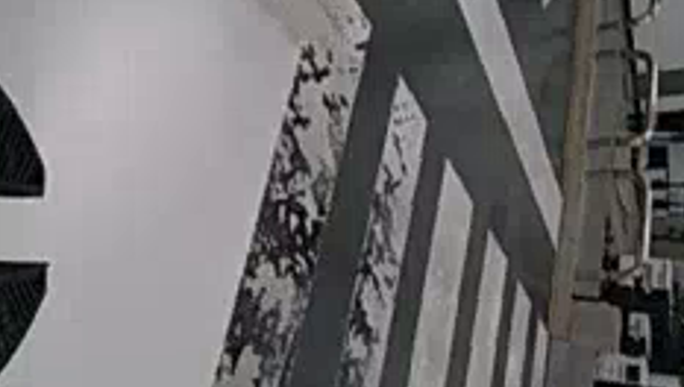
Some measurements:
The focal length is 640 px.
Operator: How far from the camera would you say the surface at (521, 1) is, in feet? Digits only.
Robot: 16.2
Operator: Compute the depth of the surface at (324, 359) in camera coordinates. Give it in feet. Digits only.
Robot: 7.4
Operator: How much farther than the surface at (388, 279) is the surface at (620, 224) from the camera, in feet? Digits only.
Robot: 21.8
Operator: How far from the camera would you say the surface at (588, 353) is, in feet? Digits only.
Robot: 23.7
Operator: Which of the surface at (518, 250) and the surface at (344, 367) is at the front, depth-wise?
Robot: surface at (344, 367)
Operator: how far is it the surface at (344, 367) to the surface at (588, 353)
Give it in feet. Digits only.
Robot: 18.4
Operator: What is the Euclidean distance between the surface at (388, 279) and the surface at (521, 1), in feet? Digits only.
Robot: 9.8
